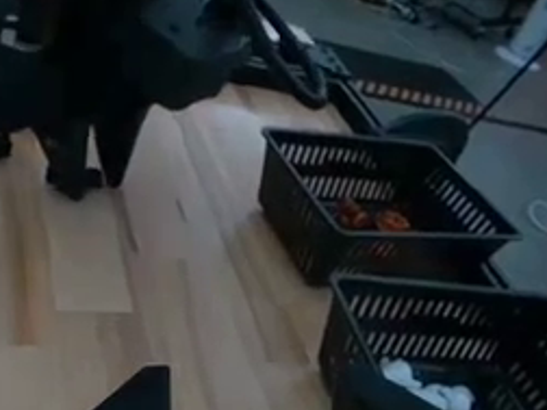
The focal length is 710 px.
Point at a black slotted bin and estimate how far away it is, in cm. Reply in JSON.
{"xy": [322, 168], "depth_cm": 50.3}
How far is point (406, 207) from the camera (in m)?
0.536
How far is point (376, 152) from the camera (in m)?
0.518
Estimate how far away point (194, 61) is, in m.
0.340
